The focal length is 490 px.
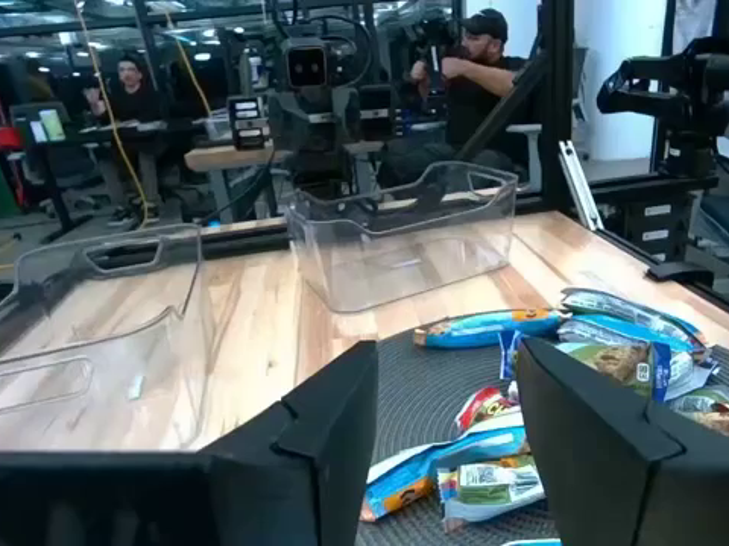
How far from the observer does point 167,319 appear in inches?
17.92

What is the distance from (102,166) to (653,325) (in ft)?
12.984

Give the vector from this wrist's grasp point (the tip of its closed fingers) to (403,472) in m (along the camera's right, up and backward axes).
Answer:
(0.003, -0.096, -0.175)

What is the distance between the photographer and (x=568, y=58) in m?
0.686

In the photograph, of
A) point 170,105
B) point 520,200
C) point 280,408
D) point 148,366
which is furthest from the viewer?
point 170,105

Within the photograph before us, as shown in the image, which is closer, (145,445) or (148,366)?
(145,445)

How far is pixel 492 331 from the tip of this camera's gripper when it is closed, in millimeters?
327

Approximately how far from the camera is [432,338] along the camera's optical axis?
42.9 cm

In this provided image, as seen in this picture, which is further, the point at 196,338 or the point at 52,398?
the point at 196,338

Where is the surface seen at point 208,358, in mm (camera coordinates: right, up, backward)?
(-145, -81, -476)

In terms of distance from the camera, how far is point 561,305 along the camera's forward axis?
0.464 m

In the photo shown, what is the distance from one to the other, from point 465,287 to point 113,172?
3.709 metres

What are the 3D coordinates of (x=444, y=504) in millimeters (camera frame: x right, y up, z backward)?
(43, -124, -258)

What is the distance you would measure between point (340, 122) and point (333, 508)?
1.763 ft

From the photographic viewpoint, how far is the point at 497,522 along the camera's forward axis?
26.0 centimetres

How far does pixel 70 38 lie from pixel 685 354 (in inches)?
164.59

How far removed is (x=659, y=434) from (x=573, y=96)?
754mm

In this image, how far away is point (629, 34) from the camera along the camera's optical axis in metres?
3.237

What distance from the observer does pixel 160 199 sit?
3.689 metres

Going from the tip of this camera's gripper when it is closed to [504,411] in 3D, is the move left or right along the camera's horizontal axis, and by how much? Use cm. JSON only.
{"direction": "right", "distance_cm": 6.9}

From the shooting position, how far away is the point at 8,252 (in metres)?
3.406

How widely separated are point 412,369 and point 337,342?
0.091 m

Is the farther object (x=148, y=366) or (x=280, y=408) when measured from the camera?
(x=148, y=366)

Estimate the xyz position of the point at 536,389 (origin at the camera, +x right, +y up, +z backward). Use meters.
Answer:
(0.032, -0.022, -0.090)

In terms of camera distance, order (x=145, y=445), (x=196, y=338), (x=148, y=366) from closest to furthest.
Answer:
1. (x=145, y=445)
2. (x=148, y=366)
3. (x=196, y=338)

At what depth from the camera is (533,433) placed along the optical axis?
0.299 feet

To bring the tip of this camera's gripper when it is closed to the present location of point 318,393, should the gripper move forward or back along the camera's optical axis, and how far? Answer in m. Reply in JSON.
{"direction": "back", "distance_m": 0.030}
